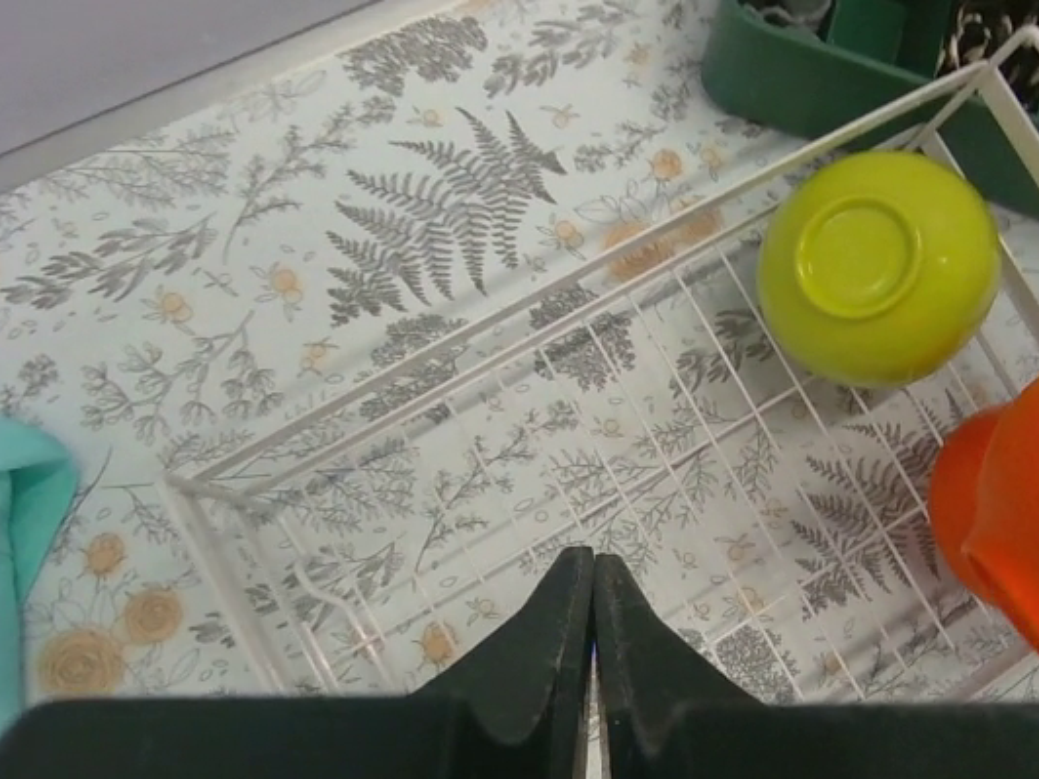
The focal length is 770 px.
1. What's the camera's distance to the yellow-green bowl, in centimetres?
31.8
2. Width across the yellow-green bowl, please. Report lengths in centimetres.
10.4
